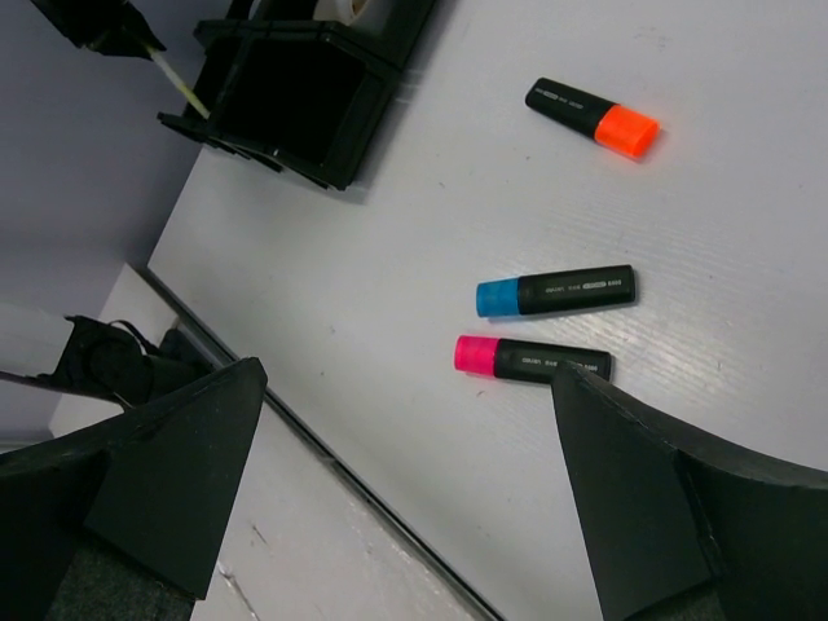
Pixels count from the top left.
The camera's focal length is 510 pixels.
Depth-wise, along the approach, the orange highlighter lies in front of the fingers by 218 mm.
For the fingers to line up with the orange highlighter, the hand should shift 130 mm right.
